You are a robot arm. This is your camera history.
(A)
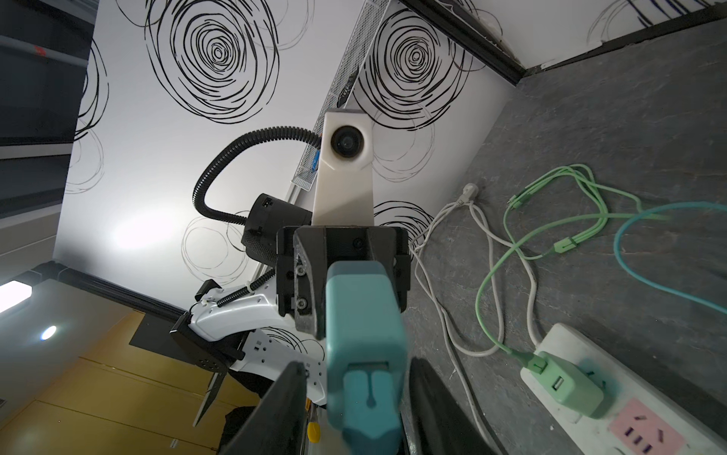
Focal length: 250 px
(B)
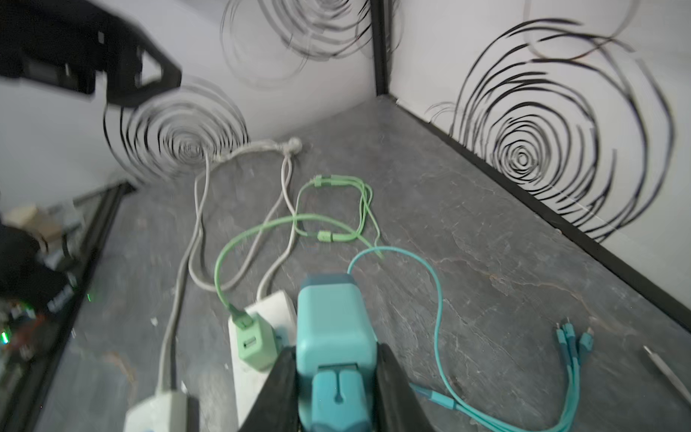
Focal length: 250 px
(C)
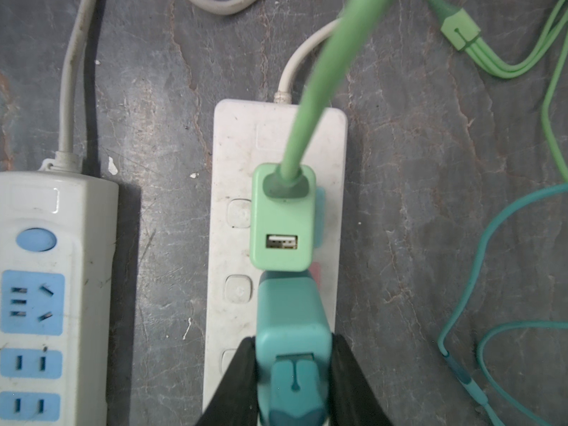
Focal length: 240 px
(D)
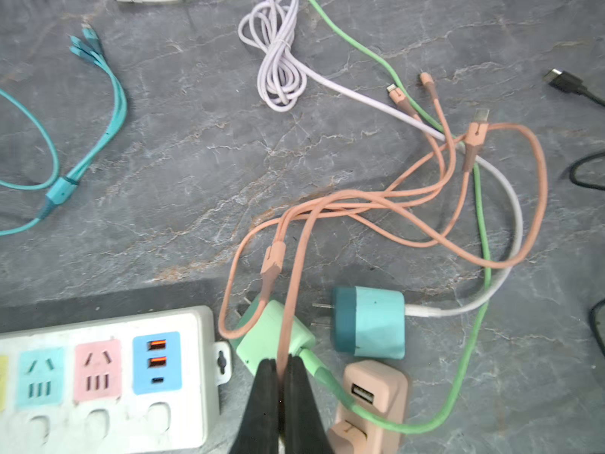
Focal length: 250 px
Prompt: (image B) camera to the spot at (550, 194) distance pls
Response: The camera is 39.7 cm from the spot at (550, 194).

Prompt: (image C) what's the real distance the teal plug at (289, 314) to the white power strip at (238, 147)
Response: Straight line: 9.2 cm.

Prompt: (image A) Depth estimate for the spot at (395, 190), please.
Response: 74.9 cm.

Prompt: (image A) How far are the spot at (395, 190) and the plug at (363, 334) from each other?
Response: It comes to 69.3 cm.

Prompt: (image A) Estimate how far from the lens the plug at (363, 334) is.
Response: Depth: 7.7 cm.

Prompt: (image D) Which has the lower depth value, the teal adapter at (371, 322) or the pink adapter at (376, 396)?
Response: the pink adapter

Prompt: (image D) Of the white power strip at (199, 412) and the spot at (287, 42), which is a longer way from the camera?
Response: The spot at (287, 42) lies farther out.

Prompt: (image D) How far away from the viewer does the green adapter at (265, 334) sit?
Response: Estimated at 16.5 cm.

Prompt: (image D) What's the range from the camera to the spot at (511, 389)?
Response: Its depth is about 18.8 cm.

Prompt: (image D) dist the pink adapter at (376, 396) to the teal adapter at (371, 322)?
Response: About 4.1 cm.

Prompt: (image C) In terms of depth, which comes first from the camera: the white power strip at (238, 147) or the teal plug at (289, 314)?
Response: The teal plug, it seems.

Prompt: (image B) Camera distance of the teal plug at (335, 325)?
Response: I'd say 8.0 cm.

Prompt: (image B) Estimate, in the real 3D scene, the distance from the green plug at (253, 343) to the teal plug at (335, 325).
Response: About 19.8 cm, straight-line.

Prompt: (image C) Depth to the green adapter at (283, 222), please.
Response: The camera is 9.2 cm from the green adapter at (283, 222).

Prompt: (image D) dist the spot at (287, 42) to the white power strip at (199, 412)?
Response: About 27.8 cm, straight-line.

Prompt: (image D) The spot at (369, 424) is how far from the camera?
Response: That's 13.1 cm.

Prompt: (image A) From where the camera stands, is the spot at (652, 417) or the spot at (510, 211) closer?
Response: That would be the spot at (652, 417).

